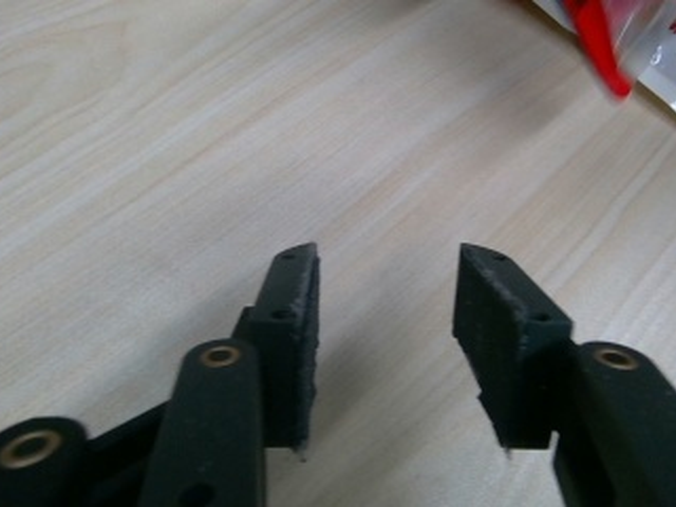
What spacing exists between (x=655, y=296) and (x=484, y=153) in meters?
0.076

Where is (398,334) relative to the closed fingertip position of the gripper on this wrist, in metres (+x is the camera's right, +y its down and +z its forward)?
(0.006, 0.017, 0.025)

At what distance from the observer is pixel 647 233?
0.160 meters

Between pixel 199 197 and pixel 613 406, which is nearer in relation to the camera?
pixel 613 406

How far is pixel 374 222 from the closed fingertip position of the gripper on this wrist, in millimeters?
42

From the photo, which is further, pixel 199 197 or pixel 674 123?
pixel 674 123

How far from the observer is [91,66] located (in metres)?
0.163

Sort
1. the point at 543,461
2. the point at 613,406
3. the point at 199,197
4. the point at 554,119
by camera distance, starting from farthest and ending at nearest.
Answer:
1. the point at 554,119
2. the point at 199,197
3. the point at 543,461
4. the point at 613,406

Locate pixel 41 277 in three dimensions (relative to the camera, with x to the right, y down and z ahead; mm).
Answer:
(-86, 7, 135)

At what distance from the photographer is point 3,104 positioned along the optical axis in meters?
0.154

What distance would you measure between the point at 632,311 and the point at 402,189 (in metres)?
0.086

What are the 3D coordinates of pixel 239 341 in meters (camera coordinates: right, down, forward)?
(-0.015, 0.014, 0.072)

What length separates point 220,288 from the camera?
5.45 inches

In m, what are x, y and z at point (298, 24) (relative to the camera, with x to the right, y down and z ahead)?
(-0.015, -0.090, 0.179)

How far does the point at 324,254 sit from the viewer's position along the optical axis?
0.146m

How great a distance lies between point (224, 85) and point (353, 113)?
47 millimetres

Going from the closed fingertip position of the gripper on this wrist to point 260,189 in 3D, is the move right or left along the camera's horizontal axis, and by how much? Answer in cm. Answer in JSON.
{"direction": "left", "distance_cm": 3.8}

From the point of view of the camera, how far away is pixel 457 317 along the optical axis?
105 millimetres

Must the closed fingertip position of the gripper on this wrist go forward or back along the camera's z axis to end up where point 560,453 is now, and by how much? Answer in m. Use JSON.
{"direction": "back", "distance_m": 0.042}

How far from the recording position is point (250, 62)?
170 mm

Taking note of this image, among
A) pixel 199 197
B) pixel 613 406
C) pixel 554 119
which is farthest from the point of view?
pixel 554 119

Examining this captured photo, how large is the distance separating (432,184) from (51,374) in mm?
128

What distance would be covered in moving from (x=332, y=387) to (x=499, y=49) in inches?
5.87

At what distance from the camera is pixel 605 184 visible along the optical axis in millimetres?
166

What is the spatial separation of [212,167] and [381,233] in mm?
60

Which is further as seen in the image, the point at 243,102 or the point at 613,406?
the point at 243,102

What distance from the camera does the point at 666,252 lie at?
15.8 centimetres
